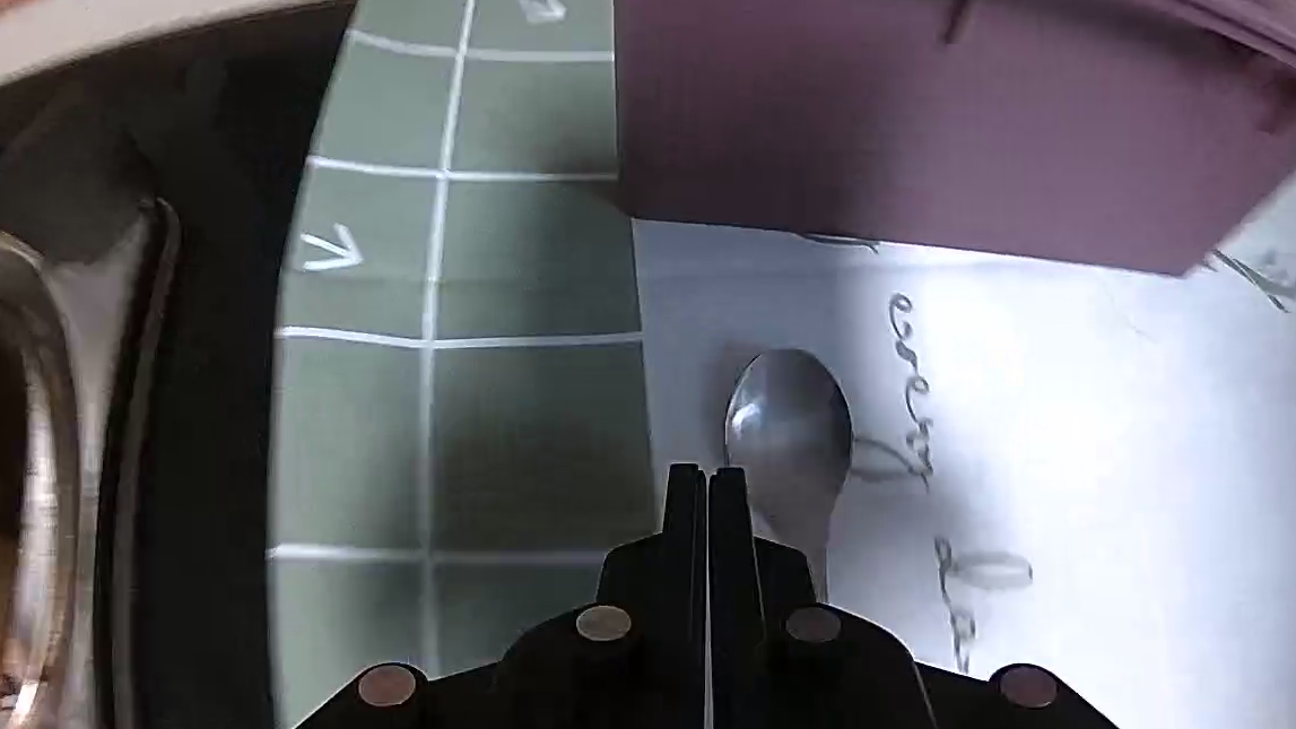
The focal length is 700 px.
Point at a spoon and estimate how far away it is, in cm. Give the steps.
Location: (789, 431)
Opposite edges: (728, 459), (846, 481)
Apparent span = √((846 - 728)² + (481 - 459)²) = 120 px
Actual span ≈ 2.6 cm
Depth = focal length × actual span / apparent span = 700 × 2.6 / 120 = 15.2 cm
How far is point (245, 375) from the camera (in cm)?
13.6
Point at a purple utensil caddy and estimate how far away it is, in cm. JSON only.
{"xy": [909, 37], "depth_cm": 11.6}
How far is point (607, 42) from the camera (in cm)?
20.2
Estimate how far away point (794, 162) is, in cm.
15.1
